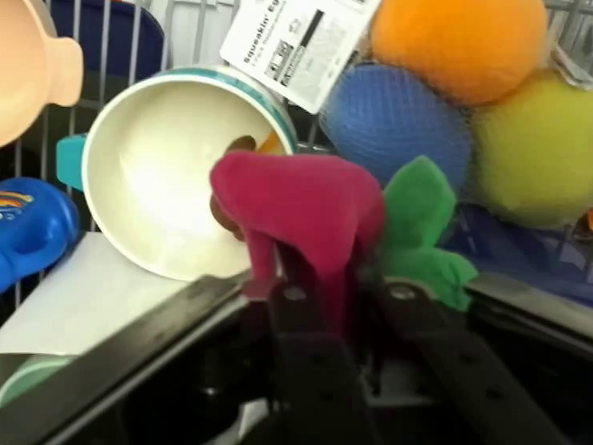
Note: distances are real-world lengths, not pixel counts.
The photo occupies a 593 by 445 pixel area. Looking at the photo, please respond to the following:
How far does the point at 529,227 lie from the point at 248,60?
0.179 m

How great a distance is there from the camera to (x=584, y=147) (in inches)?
12.03

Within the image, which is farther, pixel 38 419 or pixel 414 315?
pixel 414 315

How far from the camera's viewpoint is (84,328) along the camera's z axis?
30.7 centimetres

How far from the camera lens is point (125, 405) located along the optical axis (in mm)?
94

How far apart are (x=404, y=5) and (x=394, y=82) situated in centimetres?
3.6

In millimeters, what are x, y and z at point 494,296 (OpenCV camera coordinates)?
(43, 16, 136)

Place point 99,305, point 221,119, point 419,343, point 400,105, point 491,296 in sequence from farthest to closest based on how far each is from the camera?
1. point 221,119
2. point 99,305
3. point 400,105
4. point 491,296
5. point 419,343

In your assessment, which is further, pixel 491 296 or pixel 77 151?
pixel 77 151

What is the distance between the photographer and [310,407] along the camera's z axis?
8.6 centimetres

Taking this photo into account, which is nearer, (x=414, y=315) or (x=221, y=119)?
(x=414, y=315)

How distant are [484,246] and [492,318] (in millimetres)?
190

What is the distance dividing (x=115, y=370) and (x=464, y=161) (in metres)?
0.251

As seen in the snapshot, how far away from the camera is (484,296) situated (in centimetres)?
13.7

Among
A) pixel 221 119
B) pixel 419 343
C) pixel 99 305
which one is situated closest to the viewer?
pixel 419 343

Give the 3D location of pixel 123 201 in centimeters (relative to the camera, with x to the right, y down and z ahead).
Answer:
(-11.1, -1.3, 36.6)

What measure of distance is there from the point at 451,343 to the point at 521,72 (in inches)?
8.80

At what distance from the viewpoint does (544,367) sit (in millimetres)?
126

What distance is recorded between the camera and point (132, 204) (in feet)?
1.214

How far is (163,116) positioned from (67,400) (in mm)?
288

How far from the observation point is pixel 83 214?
1.332ft

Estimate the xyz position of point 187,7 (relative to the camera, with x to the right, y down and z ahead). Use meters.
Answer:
(-0.136, -0.271, 0.721)

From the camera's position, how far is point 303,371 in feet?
0.310
